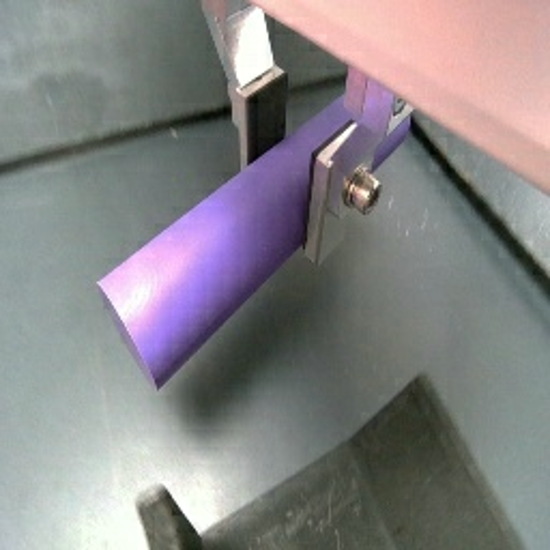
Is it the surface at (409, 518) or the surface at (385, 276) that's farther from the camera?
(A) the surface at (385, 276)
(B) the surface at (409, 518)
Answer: A
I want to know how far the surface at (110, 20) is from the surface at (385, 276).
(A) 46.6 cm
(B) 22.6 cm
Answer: B
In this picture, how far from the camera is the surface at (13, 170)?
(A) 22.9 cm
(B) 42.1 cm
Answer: A
